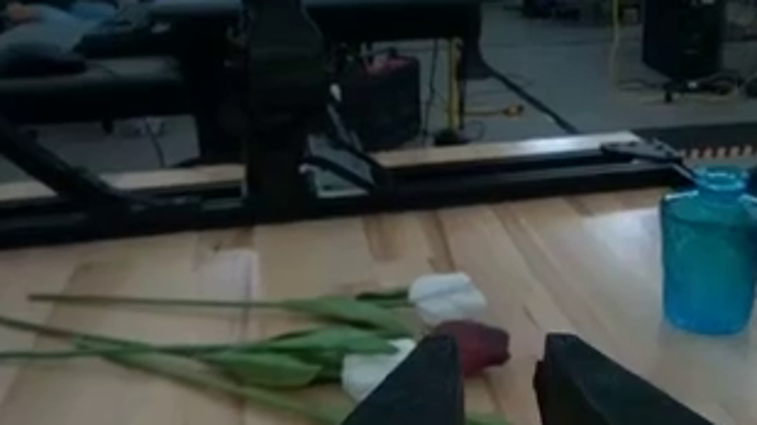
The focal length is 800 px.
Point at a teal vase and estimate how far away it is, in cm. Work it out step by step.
Pixel: (716, 252)
Edges: (719, 169), (719, 335)
Size in the image = 335 - 169 = 166 px
True size ~ 10.2 cm
Distance = focal length * true size / size in the image = 800 * 10.2 / 166 = 49.2 cm
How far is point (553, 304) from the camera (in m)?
0.53
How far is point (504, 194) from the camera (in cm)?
71.0
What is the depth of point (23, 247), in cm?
64.3
